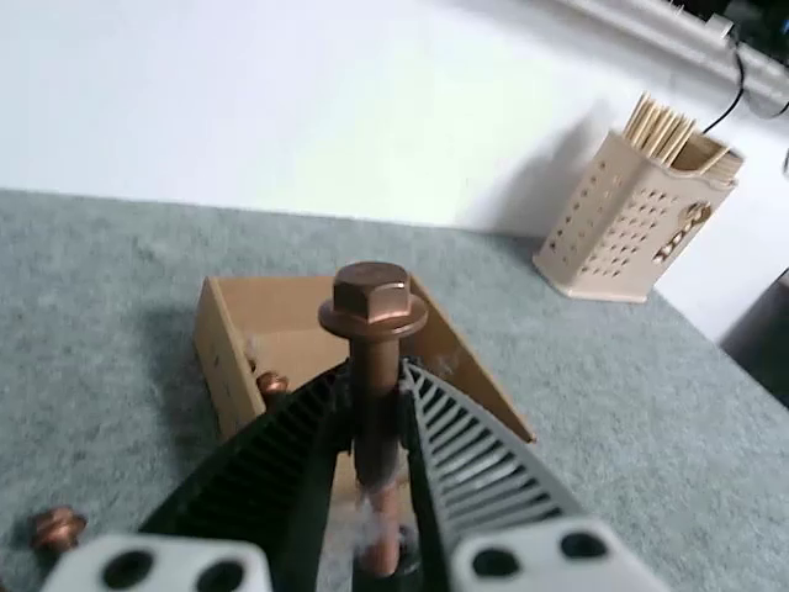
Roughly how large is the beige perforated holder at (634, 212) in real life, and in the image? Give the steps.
Physical size: about 16.2 cm
Edges: (584, 297), (667, 167)
Size in pixels = sqrt((667 - 584)^2 + (297 - 167)^2) = 154 px
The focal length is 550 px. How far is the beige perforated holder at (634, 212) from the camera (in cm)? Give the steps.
Distance from the camera = focal length * physical size / size in pixels = 550 * 16.2 / 154 = 57.9 cm
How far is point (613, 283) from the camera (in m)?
0.635
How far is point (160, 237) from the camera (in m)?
0.423
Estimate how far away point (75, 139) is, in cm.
40.3
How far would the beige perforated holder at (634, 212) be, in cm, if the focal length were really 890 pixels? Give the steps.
Distance from the camera = focal length * physical size / size in pixels = 890 * 16.2 / 154 = 93.6 cm
